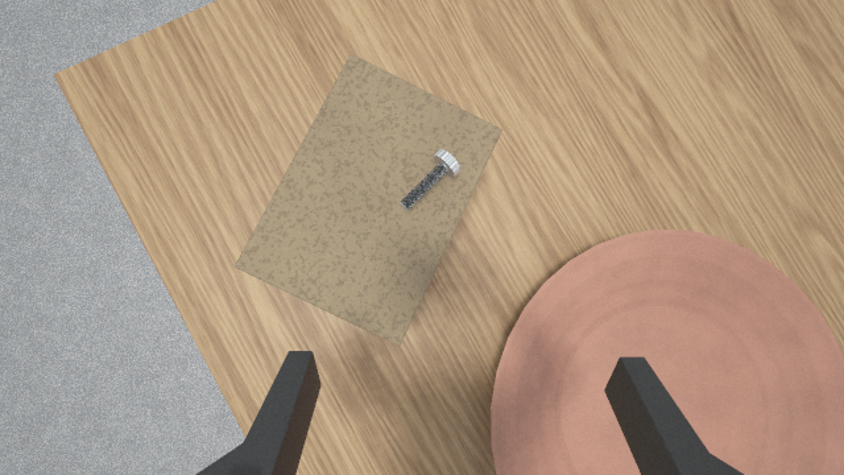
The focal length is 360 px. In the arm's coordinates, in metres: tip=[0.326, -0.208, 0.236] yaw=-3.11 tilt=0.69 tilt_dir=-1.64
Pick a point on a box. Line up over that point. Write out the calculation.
Box: at (355, 194)
Spot straight below the gripper: (422, 310)
Offset right in the image: about -0.040 m
Offset up in the image: about 0.064 m
Image right, in the arm's axes = (cos(yaw), sin(yaw)) = (cos(-3.11), sin(-3.11)) = (-1.000, -0.032)
Image up, in the arm's axes = (-sin(yaw), cos(yaw)) = (0.032, -1.000)
Move = offset right * image right + offset up * image up = -0.040 * (-1.000, -0.032) + 0.064 * (0.032, -1.000) = (0.042, -0.063) m
Goal = tip + move = (0.326, -0.208) + (0.042, -0.063) = (0.368, -0.271) m
Length of the move = sqrt(0.042^2 + (-0.063)^2) = 0.076 m
Lined up before moving (within 0.02 m)? 0.076 >= 0.02, so no
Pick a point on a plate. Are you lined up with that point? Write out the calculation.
Plate: at (696, 342)
Spot straight below the gripper: (422, 310)
Offset right in the image: about 0.202 m
Offset up in the image: about -0.020 m
Image right, in the arm's axes = (cos(yaw), sin(yaw)) = (cos(-3.11), sin(-3.11)) = (-1.000, -0.032)
Image up, in the arm's axes = (-sin(yaw), cos(yaw)) = (0.032, -1.000)
Move = offset right * image right + offset up * image up = 0.202 * (-1.000, -0.032) + (-0.020) * (0.032, -1.000) = (-0.203, 0.014) m
Goal = tip + move = (0.326, -0.208) + (-0.203, 0.014) = (0.123, -0.194) m
Length of the move = sqrt((-0.203)^2 + 0.014^2) = 0.203 m
Lined up (within 0.02 m)? 0.203 >= 0.02, so no
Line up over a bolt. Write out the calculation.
Bolt: at (442, 168)
Spot straight below the gripper: (422, 310)
Offset right in the image: about 0.001 m
Offset up in the image: about 0.076 m
Image right, in the arm's axes = (cos(yaw), sin(yaw)) = (cos(-3.11), sin(-3.11)) = (-1.000, -0.032)
Image up, in the arm's axes = (-sin(yaw), cos(yaw)) = (0.032, -1.000)
Move = offset right * image right + offset up * image up = 0.001 * (-1.000, -0.032) + 0.076 * (0.032, -1.000) = (0.001, -0.076) m
Goal = tip + move = (0.326, -0.208) + (0.001, -0.076) = (0.327, -0.284) m
Length of the move = sqrt(0.001^2 + (-0.076)^2) = 0.076 m
Lined up before moving (within 0.02 m)? 0.076 >= 0.02, so no
